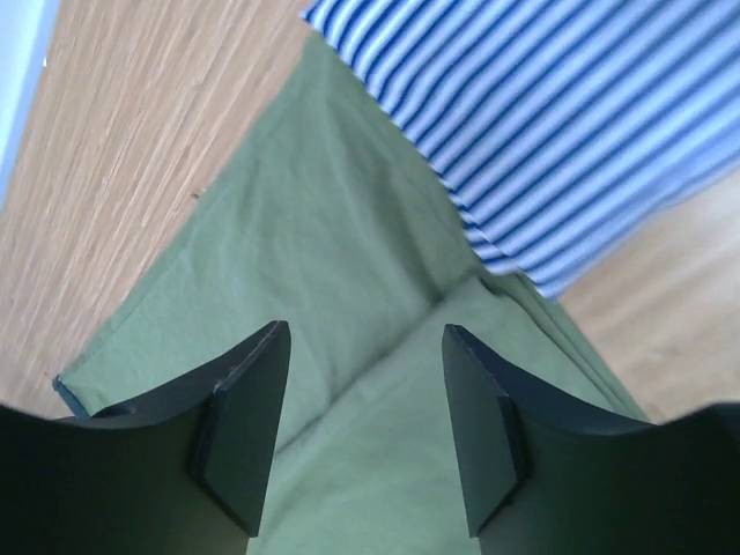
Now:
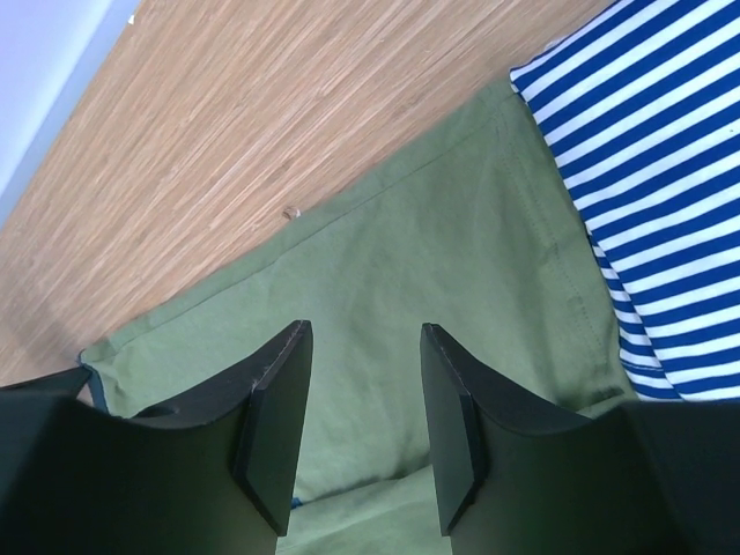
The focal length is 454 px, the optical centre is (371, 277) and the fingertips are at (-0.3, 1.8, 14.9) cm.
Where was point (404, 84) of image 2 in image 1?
[257, 56]
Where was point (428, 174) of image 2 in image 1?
[289, 125]
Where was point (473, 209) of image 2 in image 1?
[329, 145]
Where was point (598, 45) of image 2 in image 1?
out of view
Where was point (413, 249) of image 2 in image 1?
[294, 195]
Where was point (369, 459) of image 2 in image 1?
[309, 401]
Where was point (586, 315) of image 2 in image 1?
[436, 213]
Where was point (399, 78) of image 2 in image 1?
[252, 52]
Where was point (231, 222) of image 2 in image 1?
[157, 216]
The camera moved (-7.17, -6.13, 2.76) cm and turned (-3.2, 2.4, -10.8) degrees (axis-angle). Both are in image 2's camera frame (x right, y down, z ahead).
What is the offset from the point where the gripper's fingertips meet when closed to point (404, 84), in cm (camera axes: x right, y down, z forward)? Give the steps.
Same point in image 1: (257, 56)
Lens distortion: small
With the camera's turn undone = (257, 56) rotated by (3.2, -2.4, 10.8) degrees = (281, 1)
Shift in x = 281 - 404 = -123 px
Pixels from centre = 281 - 371 = -90 px
Depth = (focal length · move right - pixels from centre · move ahead) / shift = (454 · (-7.17) - (-90) · 2.76) / (-123) = (-3255.18 - (-248.4)) / (-123) = -3006.78 / (-123) = 24.4 cm
Right of the camera = (x - centre x) · depth / focal length = (404 - 371) · 24.4 / 454 = 1.8 cm
Down from the camera = (y - centre y) · depth / focal length = (84 - 277) · 24.4 / 454 = -10.4 cm
From the fingertips = (right, down, depth) - fingertips = (1.8, -10.4, 24.4) - (-0.3, 1.8, 14.9) = (2.1, -12.2, 9.5) cm
Between the fingers? no
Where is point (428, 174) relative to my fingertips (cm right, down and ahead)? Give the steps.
Same point in image 1: (289, 125)
Lens distortion: small
With the camera's turn undone = (289, 125) rotated by (3.2, -2.4, 10.8) degrees = (301, 80)
Shift in x = 301 - 428 = -127 px
Pixels from centre = 301 - 371 = -70 px
Depth = (focal length · move right - pixels from centre · move ahead) / shift = (454 · (-7.17) - (-70) · 2.76) / (-127) = (-3255.18 - (-193.2)) / (-127) = -3061.98 / (-127) = 24.1 cm
Right of the camera = (x - centre x) · depth / focal length = (428 - 371) · 24.1 / 454 = 3.0 cm
Down from the camera = (y - centre y) · depth / focal length = (174 - 277) · 24.1 / 454 = -5.5 cm
From the fingertips = (right, down, depth) - fingertips = (3.0, -5.5, 24.1) - (-0.3, 1.8, 14.9) = (3.3, -7.3, 9.2) cm
Between the fingers? no
